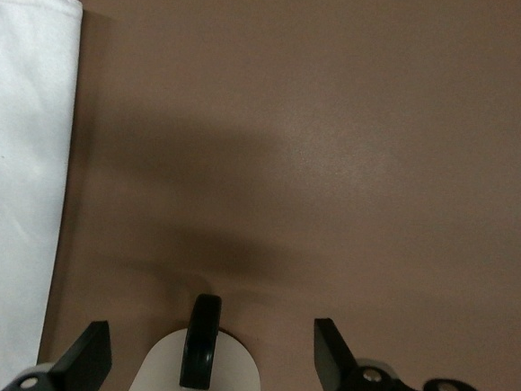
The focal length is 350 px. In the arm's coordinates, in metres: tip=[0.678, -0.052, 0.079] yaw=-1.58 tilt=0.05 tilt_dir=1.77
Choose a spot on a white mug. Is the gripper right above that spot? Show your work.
White mug: at (193, 382)
Spot straight below the gripper: (224, 267)
Offset right in the picture: about -0.013 m
Offset up in the picture: about -0.038 m
Picture right, in the arm's axes = (cos(yaw), sin(yaw)) = (cos(-1.58), sin(-1.58)) = (-0.009, -1.000)
Picture up, in the arm's axes = (-sin(yaw), cos(yaw)) = (1.000, -0.009)
Move = offset right * picture right + offset up * picture up = -0.013 * (-0.009, -1.000) + (-0.038) * (1.000, -0.009) = (-0.038, 0.013) m
Goal = tip + move = (0.678, -0.052) + (-0.038, 0.013) = (0.640, -0.039) m
Distance to move = sqrt((-0.038)^2 + 0.013^2) = 0.040 m
Lined up (within 0.02 m)? 0.040 >= 0.02, so no
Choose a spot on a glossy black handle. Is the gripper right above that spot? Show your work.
Glossy black handle: at (200, 351)
Spot straight below the gripper: (224, 267)
Offset right in the picture: about -0.009 m
Offset up in the picture: about -0.025 m
Picture right, in the arm's axes = (cos(yaw), sin(yaw)) = (cos(-1.58), sin(-1.58)) = (-0.009, -1.000)
Picture up, in the arm's axes = (-sin(yaw), cos(yaw)) = (1.000, -0.009)
Move = offset right * picture right + offset up * picture up = -0.009 * (-0.009, -1.000) + (-0.025) * (1.000, -0.009) = (-0.025, 0.009) m
Goal = tip + move = (0.678, -0.052) + (-0.025, 0.009) = (0.653, -0.043) m
Distance to move = sqrt((-0.025)^2 + 0.009^2) = 0.027 m
Lined up (within 0.02 m)? 0.027 >= 0.02, so no
